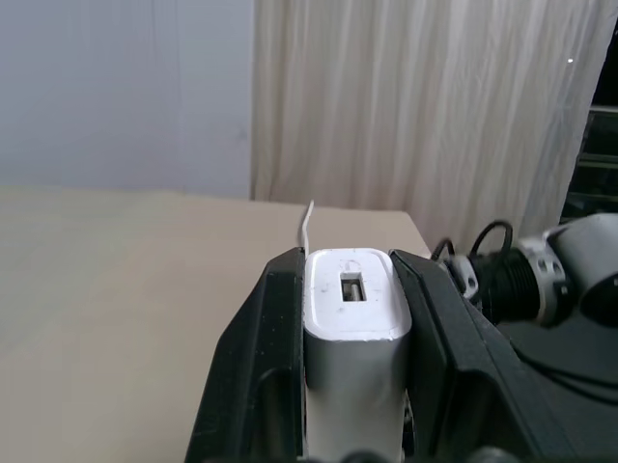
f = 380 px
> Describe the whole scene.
Two dark gripper fingers hold a white, rounded block with a small rectangular opening in its end. Behind it are a light beige tabletop, a pale panel and a hanging cream curtain. Part of a grey and black robot arm is visible on the right.
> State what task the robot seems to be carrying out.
Gripping a small object
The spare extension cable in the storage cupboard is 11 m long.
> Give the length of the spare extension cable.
11 m
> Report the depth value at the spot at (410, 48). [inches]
50.2
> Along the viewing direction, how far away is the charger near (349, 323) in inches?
3.0
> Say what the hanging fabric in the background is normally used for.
Screening off a space
